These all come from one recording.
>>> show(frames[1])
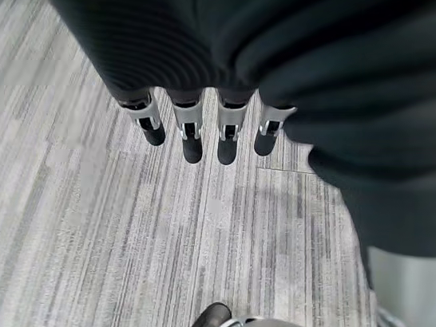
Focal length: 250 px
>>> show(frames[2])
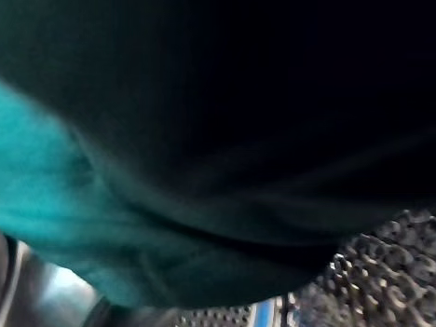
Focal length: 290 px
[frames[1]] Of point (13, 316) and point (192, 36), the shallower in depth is point (192, 36).
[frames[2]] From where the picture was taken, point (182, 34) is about 6.1 cm away.
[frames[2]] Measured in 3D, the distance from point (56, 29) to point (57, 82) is 1.2 cm.
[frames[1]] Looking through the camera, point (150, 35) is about 7.5 cm away.
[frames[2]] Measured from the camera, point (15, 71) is 7.2 cm away.
